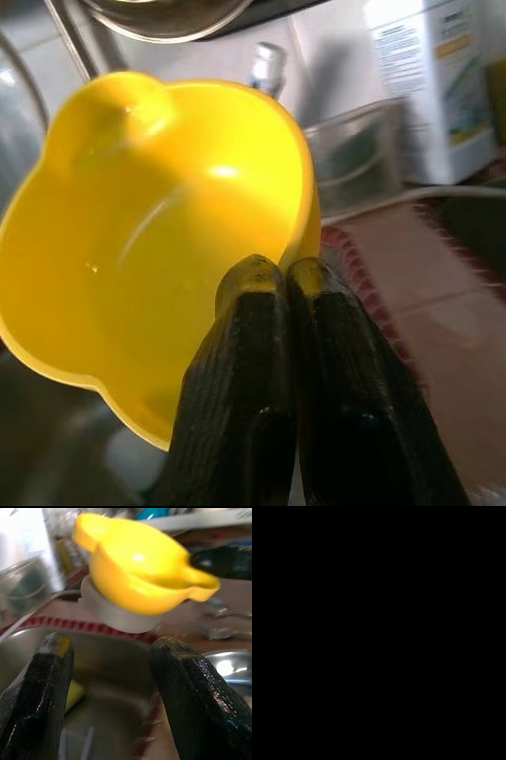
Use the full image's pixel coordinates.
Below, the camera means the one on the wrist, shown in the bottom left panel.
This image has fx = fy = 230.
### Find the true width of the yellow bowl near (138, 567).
14.0 centimetres

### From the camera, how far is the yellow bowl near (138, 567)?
28.7 centimetres

